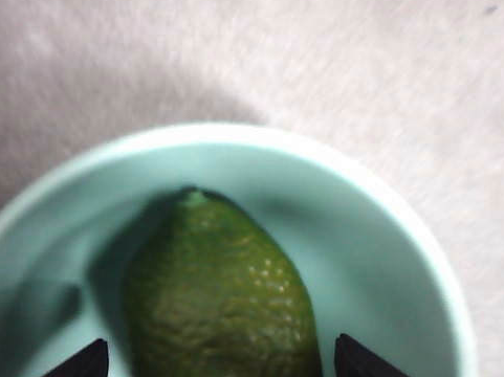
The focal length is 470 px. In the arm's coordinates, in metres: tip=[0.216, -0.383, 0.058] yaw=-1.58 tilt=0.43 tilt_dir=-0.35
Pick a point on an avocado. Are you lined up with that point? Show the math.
Avocado: at (227, 339)
Going straight down, the gripper lands at: (227, 350)
Error right in the picture ≈ -0.002 m
Error up in the picture ≈ 0.006 m
Picture right, in the arm's axes = (cos(yaw), sin(yaw)) = (cos(-1.58), sin(-1.58)) = (-0.009, -1.000)
Picture up, in the arm's axes = (-sin(yaw), cos(yaw)) = (1.000, -0.009)
Move = error right × picture right + error up × picture up = -0.002 × (-0.009, -1.000) + 0.006 × (1.000, -0.009) = (0.006, 0.002) m
New position = tip + move = (0.216, -0.383) + (0.006, 0.002) = (0.222, -0.381) m
Distance to move = √(0.006² + 0.002²) = 0.006 m
Lined up (within 0.02 m)? 0.006 < 0.02, so yes
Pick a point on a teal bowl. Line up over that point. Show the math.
Teal bowl: at (7, 221)
Going straight down, the gripper lands at: (227, 350)
Error right in the picture ≈ -0.048 m
Error up in the picture ≈ 0.033 m
Picture right, in the arm's axes = (cos(yaw), sin(yaw)) = (cos(-1.58), sin(-1.58)) = (-0.009, -1.000)
Picture up, in the arm's axes = (-sin(yaw), cos(yaw)) = (1.000, -0.009)
Move = error right × picture right + error up × picture up = -0.048 × (-0.009, -1.000) + 0.033 × (1.000, -0.009) = (0.033, 0.048) m
New position = tip + move = (0.216, -0.383) + (0.033, 0.048) = (0.249, -0.335) m
Distance to move = √(0.033² + 0.048²) = 0.058 m
Lined up to begin with (within 0.02 m)? 0.058 ≥ 0.02, so no
